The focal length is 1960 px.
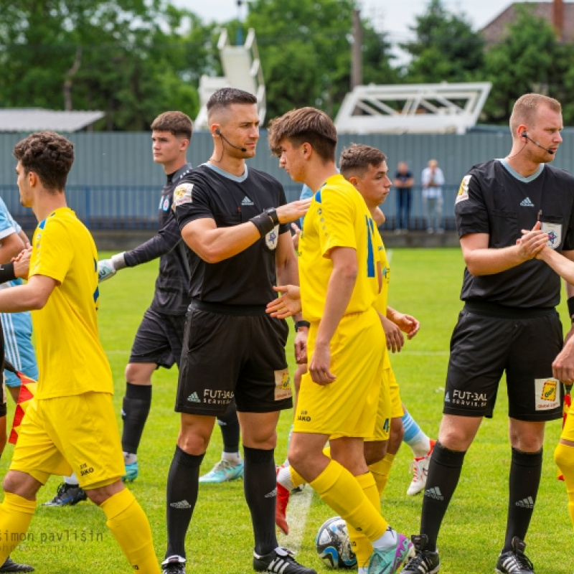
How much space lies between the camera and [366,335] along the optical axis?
9.36m

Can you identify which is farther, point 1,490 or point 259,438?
point 1,490

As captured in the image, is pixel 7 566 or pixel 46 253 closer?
pixel 46 253

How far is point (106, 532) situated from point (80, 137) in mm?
52942

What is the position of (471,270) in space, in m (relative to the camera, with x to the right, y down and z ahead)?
(0.93, -0.09, 9.89)

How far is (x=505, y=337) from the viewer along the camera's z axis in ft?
32.9

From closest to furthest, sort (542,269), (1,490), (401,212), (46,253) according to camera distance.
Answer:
(46,253) < (542,269) < (1,490) < (401,212)

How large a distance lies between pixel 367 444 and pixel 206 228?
6.13 feet

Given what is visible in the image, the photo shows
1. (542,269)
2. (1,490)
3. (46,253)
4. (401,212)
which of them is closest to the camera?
(46,253)

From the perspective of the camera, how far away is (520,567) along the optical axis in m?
10.0

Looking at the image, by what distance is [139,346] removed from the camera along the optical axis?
13.9 meters

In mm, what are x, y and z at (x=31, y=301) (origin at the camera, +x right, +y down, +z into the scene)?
(-1089, 63, 8367)

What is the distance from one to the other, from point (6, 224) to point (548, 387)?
11.4ft

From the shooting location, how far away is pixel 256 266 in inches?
397

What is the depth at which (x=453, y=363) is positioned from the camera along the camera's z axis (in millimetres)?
10320

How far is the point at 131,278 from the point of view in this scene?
42156 mm

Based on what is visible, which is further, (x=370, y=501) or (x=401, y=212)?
(x=401, y=212)

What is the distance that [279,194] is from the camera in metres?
10.6

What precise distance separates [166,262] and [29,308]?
18.3 feet

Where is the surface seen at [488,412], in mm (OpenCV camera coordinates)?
(1054, 653, 10227)

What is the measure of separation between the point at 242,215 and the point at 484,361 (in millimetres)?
1454

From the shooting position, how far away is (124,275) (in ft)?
144

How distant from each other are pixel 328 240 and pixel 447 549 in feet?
8.88
